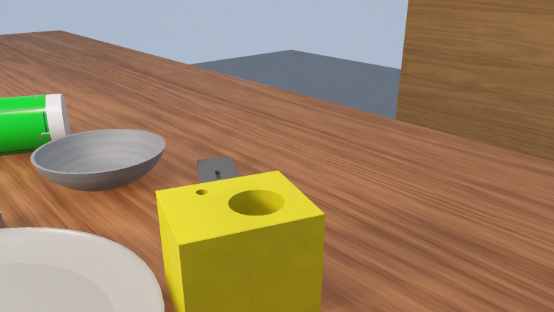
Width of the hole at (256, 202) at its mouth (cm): 3.2
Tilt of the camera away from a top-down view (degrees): 68
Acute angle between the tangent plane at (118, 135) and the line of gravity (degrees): 25
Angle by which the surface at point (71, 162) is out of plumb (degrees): 51
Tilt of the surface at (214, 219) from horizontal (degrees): 0
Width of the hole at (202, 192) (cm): 0.7
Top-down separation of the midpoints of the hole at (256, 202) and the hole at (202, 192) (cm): 3.5
